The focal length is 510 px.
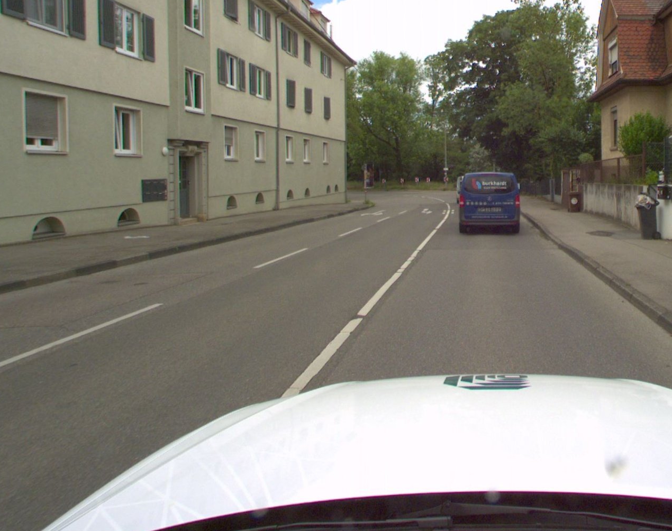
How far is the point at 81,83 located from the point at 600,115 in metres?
22.2

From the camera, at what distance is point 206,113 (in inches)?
812

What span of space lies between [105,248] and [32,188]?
2.90 meters

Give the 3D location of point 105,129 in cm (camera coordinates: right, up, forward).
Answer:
(-617, 387, 1631)

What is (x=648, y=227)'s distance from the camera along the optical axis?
11070mm

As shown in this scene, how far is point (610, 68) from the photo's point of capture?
19.3 meters

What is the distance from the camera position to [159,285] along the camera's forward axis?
915 centimetres

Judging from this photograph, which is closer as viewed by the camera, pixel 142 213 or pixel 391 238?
pixel 391 238

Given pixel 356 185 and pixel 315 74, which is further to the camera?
pixel 356 185

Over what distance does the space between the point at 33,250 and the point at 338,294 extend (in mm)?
8110

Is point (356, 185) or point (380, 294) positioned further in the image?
point (356, 185)

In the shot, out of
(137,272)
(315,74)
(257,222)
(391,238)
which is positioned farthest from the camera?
(315,74)

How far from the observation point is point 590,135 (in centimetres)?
2478

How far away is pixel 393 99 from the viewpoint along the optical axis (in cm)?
6647

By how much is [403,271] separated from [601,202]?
458 inches

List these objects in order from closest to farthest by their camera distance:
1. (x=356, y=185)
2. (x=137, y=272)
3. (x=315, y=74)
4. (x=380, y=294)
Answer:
(x=380, y=294) → (x=137, y=272) → (x=315, y=74) → (x=356, y=185)

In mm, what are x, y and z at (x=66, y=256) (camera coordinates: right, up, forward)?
(-4946, 299, 11898)

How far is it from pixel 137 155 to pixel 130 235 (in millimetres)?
3342

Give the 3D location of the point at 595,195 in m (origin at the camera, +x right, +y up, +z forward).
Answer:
(9.91, 2.47, 17.99)

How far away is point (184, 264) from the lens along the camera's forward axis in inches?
460

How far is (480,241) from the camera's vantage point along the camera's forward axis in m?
13.0

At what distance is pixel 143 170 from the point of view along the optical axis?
18002 millimetres

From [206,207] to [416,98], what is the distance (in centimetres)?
5115
